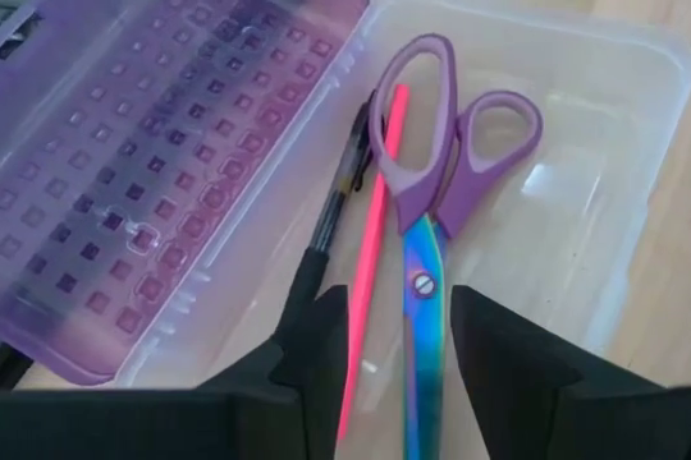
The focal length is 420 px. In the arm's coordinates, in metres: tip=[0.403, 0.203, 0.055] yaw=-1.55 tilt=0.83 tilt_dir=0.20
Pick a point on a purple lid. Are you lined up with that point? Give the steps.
Purple lid: pixel (131, 166)
Going straight down, the gripper lands at: (418, 343)
Offset right in the image: about -0.134 m
Offset up in the image: about 0.088 m
Image right, in the arm's axes = (cos(yaw), sin(yaw)) = (cos(-1.55), sin(-1.55)) = (0.021, -1.000)
Image up, in the arm's axes = (-sin(yaw), cos(yaw)) = (1.000, 0.021)
Move = offset right * image right + offset up * image up = -0.134 * (0.021, -1.000) + 0.088 * (1.000, 0.021) = (0.085, 0.136) m
Target = tip + move = (0.403, 0.203) + (0.085, 0.136) = (0.488, 0.339) m
Distance to move = sqrt(0.085^2 + 0.136^2) = 0.160 m
Lined up (within 0.02 m)? 0.160 >= 0.02, so no
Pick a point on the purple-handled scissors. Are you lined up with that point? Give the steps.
Purple-handled scissors: pixel (431, 192)
Going straight down, the gripper lands at: (418, 343)
Offset right in the image: about 0.009 m
Offset up in the image: about 0.059 m
Image right, in the arm's axes = (cos(yaw), sin(yaw)) = (cos(-1.55), sin(-1.55)) = (0.021, -1.000)
Image up, in the arm's axes = (-sin(yaw), cos(yaw)) = (1.000, 0.021)
Move = offset right * image right + offset up * image up = 0.009 * (0.021, -1.000) + 0.059 * (1.000, 0.021) = (0.059, -0.008) m
Target = tip + move = (0.403, 0.203) + (0.059, -0.008) = (0.462, 0.195) m
Distance to move = sqrt(0.059^2 + (-0.008)^2) = 0.060 m
Lined up (within 0.02 m)? 0.060 >= 0.02, so no
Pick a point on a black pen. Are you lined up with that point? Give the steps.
Black pen: pixel (334, 203)
Going straight down, the gripper lands at: (418, 343)
Offset right in the image: about -0.033 m
Offset up in the image: about 0.062 m
Image right, in the arm's axes = (cos(yaw), sin(yaw)) = (cos(-1.55), sin(-1.55)) = (0.021, -1.000)
Image up, in the arm's axes = (-sin(yaw), cos(yaw)) = (1.000, 0.021)
Move = offset right * image right + offset up * image up = -0.033 * (0.021, -1.000) + 0.062 * (1.000, 0.021) = (0.061, 0.034) m
Target = tip + move = (0.403, 0.203) + (0.061, 0.034) = (0.464, 0.237) m
Distance to move = sqrt(0.061^2 + 0.034^2) = 0.070 m
Lined up (within 0.02 m)? 0.070 >= 0.02, so no
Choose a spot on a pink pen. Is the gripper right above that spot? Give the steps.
Pink pen: pixel (374, 256)
Going straight down, the gripper lands at: (418, 343)
Offset right in the image: about -0.016 m
Offset up in the image: about 0.035 m
Image right, in the arm's axes = (cos(yaw), sin(yaw)) = (cos(-1.55), sin(-1.55)) = (0.021, -1.000)
Image up, in the arm's axes = (-sin(yaw), cos(yaw)) = (1.000, 0.021)
Move = offset right * image right + offset up * image up = -0.016 * (0.021, -1.000) + 0.035 * (1.000, 0.021) = (0.035, 0.017) m
Target = tip + move = (0.403, 0.203) + (0.035, 0.017) = (0.438, 0.220) m
Distance to move = sqrt(0.035^2 + 0.017^2) = 0.039 m
Lined up (within 0.02 m)? 0.039 >= 0.02, so no
